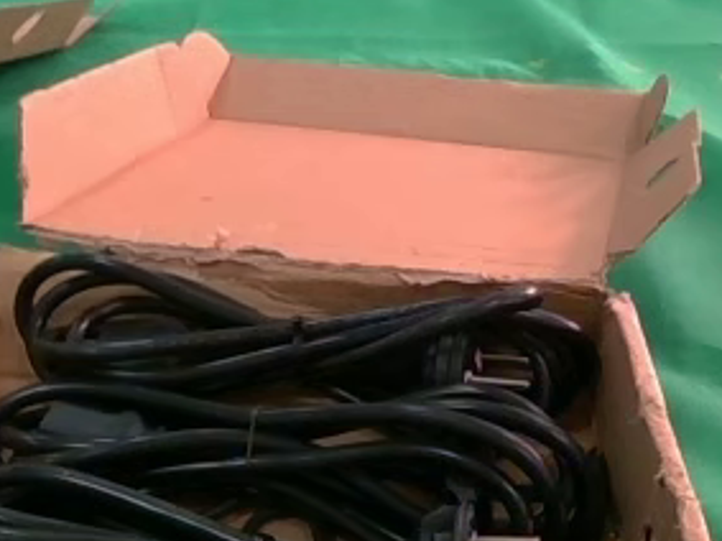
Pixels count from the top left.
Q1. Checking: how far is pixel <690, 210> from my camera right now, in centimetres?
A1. about 45.1 centimetres

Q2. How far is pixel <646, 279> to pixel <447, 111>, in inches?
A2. about 6.0 inches

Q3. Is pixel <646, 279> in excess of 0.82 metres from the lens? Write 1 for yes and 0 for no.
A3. 0

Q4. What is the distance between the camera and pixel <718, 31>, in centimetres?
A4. about 62.0 centimetres

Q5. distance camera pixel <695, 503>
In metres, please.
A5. about 0.227 metres

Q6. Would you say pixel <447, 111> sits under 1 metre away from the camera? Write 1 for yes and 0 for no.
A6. 1

